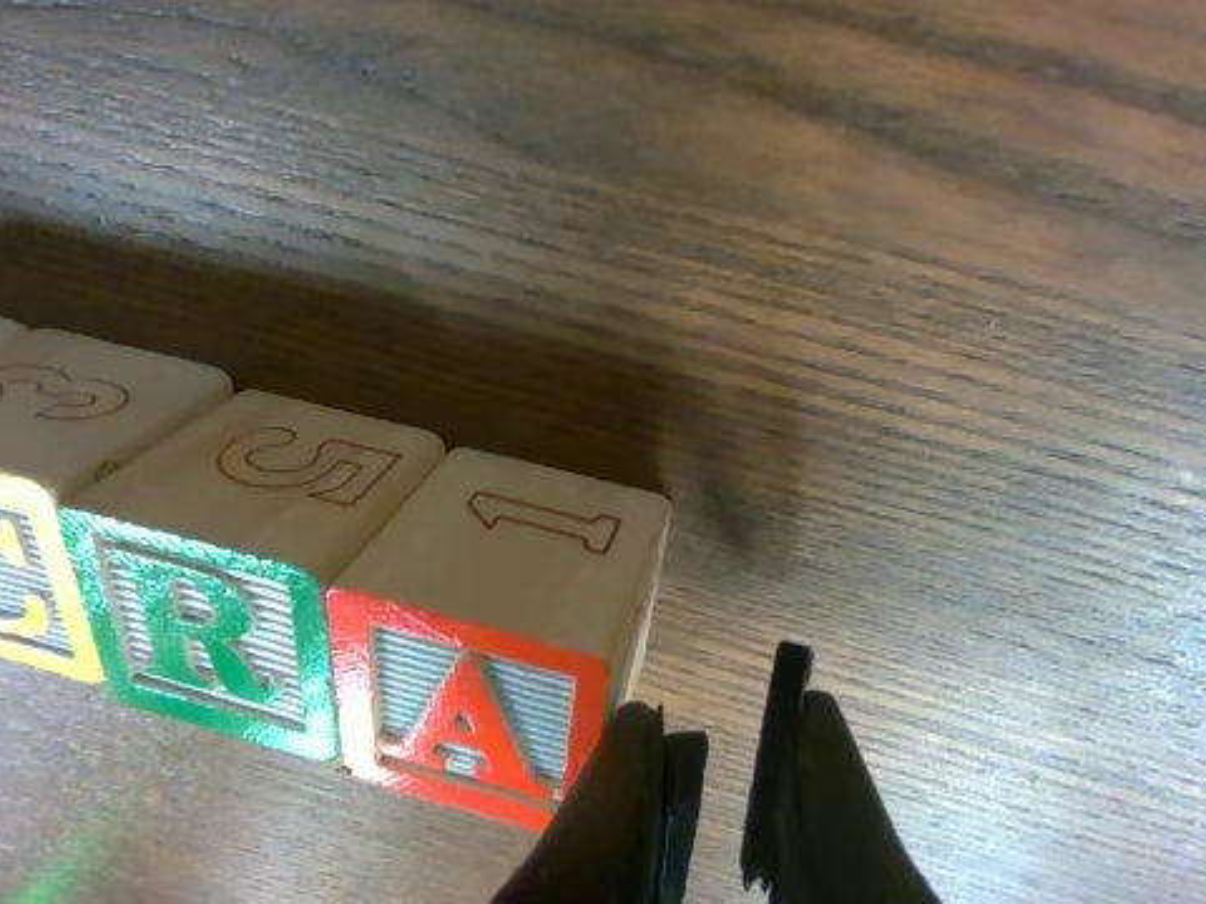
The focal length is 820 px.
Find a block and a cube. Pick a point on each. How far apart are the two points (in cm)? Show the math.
Block: pixel (214, 538), depth ≈ 8.4 cm
Cube: pixel (18, 418), depth ≈ 9.2 cm
Gap across the image ≈ 3.0 cm
Depth gap = 9.2 − 8.4 = 0.8 cm
Total distance = √(gap across the image² + depth gap²) = √(3.0² + 0.8²) = 3.1 cm
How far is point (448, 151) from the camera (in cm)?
8.8
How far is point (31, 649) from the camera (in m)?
0.097
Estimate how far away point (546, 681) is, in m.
0.083
